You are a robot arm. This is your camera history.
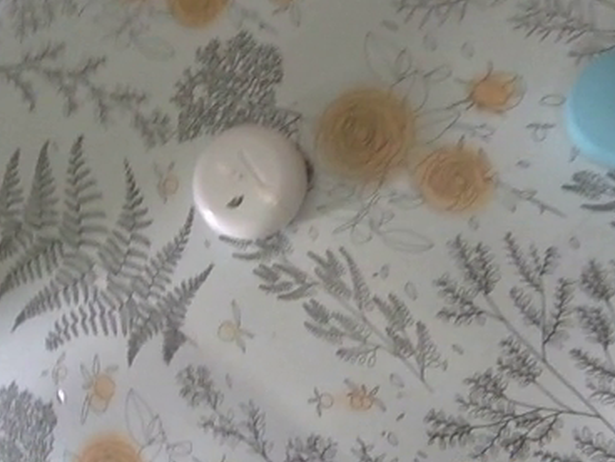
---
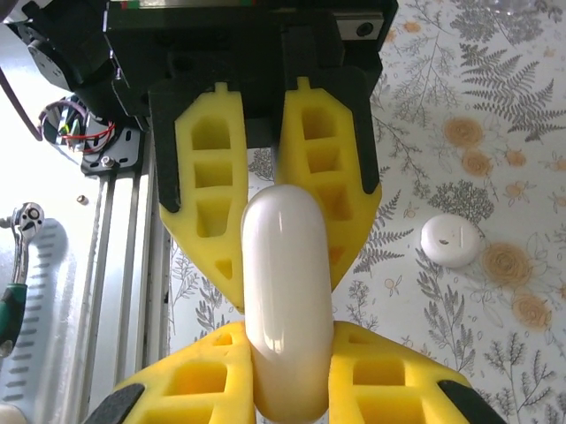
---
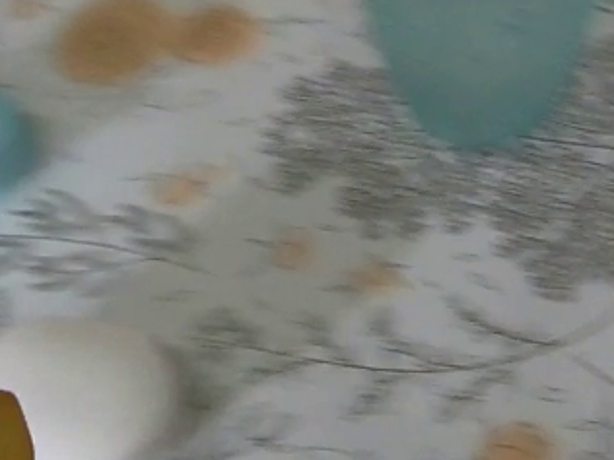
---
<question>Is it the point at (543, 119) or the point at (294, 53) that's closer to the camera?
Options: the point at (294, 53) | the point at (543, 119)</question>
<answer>the point at (543, 119)</answer>
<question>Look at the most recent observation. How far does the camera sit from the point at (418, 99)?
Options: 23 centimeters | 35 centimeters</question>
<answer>23 centimeters</answer>
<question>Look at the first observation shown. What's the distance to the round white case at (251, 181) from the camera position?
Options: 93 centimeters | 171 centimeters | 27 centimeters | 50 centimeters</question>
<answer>27 centimeters</answer>
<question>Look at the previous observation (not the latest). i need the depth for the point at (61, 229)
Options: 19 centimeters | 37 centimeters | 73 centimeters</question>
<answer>37 centimeters</answer>
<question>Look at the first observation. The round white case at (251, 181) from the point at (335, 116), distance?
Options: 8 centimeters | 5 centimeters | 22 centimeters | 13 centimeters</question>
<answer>5 centimeters</answer>
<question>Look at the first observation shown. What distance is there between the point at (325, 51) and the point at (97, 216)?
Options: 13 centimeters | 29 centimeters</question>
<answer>13 centimeters</answer>
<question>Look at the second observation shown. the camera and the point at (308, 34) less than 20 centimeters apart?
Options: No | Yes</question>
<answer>Yes</answer>
